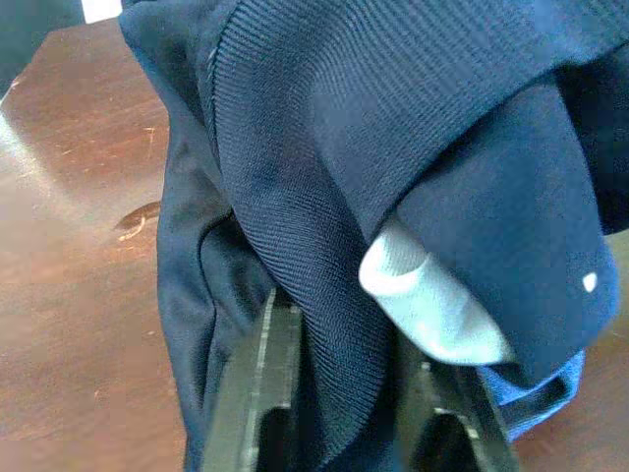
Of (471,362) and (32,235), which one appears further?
(32,235)

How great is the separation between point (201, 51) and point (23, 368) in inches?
5.85

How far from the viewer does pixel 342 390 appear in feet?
0.258

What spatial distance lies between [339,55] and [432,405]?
0.059 metres

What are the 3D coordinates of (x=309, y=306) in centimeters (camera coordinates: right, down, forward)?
(-0.2, 1.4, 8.0)

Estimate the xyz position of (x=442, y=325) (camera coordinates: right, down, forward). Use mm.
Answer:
(20, 14, 63)

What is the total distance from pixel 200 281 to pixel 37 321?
0.358 feet

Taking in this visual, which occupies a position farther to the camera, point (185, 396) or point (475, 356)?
point (185, 396)

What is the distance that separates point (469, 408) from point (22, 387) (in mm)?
163

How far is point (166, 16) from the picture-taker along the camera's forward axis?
0.095 metres

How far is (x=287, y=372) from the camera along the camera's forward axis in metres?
0.068

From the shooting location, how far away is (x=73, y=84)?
0.397 m

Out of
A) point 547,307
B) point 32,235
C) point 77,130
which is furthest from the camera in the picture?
point 77,130

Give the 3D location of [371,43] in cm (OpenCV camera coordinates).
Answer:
(0.8, -2.9, 6.1)

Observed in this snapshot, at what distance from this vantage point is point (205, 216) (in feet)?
0.419

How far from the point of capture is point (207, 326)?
0.107 m

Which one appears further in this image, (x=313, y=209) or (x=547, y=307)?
(x=313, y=209)

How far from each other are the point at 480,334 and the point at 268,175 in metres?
0.050

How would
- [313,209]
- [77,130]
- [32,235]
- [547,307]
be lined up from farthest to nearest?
1. [77,130]
2. [32,235]
3. [313,209]
4. [547,307]

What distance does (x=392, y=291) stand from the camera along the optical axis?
0.203 feet

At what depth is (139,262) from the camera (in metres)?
0.193

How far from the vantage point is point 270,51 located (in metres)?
0.075

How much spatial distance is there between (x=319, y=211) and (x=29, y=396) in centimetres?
14.1
